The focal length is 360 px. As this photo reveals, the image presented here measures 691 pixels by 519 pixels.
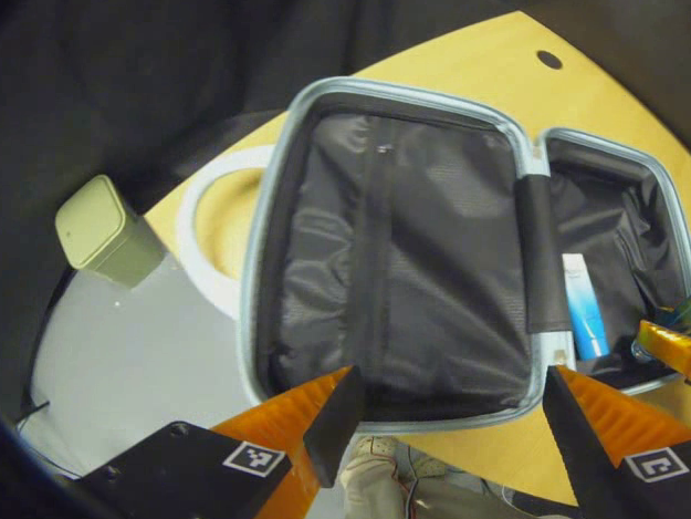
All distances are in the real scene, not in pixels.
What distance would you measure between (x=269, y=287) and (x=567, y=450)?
8.54 inches

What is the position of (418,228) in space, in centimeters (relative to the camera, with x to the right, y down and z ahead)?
(5.9, -2.8, 28.1)

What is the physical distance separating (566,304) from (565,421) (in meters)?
0.173

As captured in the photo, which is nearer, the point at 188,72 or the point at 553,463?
the point at 553,463

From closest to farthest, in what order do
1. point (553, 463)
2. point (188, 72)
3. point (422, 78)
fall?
point (553, 463) < point (422, 78) < point (188, 72)

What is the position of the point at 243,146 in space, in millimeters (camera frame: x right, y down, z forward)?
(-116, -129, 352)

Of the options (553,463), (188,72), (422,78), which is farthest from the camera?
(188,72)

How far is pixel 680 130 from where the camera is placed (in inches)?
16.06

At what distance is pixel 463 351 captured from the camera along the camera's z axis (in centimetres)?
25.1

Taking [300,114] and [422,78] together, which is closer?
[300,114]

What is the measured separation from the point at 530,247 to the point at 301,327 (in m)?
0.194

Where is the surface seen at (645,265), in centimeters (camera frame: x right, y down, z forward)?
(35.7, 1.7, 31.6)

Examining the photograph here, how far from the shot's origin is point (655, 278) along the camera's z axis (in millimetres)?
302

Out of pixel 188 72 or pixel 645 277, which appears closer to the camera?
pixel 645 277

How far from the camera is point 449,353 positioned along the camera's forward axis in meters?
0.251

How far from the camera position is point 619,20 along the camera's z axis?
34.3 cm

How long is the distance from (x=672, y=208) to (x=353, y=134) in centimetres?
39.3

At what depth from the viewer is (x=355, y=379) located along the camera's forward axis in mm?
153

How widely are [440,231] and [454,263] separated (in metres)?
0.033

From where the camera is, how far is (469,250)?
10.70 inches

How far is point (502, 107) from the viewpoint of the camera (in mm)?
397

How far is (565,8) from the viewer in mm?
411

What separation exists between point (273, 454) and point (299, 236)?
8.51 inches
